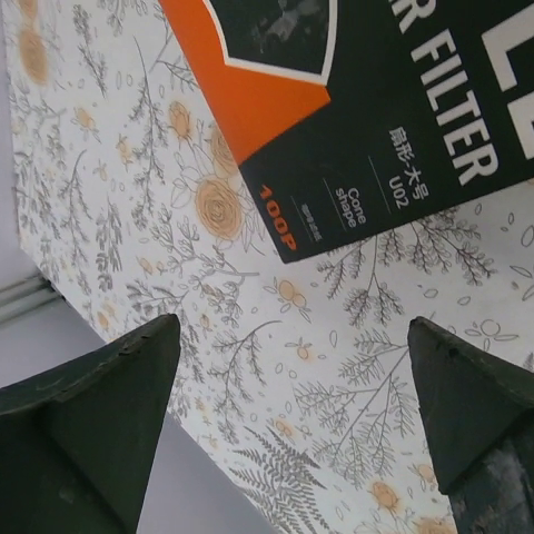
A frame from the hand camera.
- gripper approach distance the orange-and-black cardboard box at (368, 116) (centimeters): 3.0
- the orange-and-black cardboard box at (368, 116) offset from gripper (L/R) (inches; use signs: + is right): 0.9
